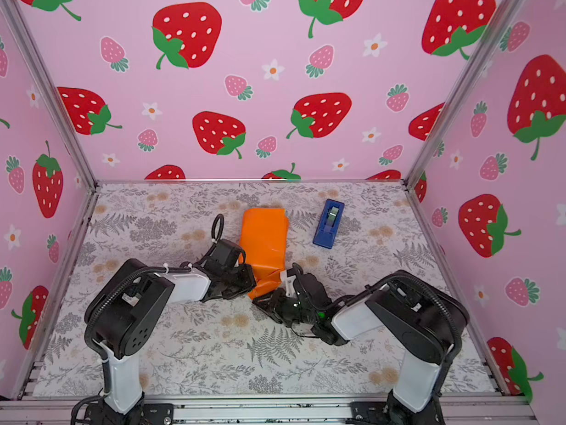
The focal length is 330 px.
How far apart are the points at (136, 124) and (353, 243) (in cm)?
80.3
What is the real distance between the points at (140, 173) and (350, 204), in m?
0.771
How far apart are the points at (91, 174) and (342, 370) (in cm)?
103.6
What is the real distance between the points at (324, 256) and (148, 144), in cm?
69.4
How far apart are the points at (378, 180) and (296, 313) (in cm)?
72.1
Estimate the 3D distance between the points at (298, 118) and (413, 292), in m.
0.683
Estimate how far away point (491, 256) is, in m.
0.892
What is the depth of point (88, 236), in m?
1.093
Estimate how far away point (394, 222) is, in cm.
113.1
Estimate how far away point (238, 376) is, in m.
0.820
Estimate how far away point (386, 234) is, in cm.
109.5
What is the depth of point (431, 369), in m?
0.537
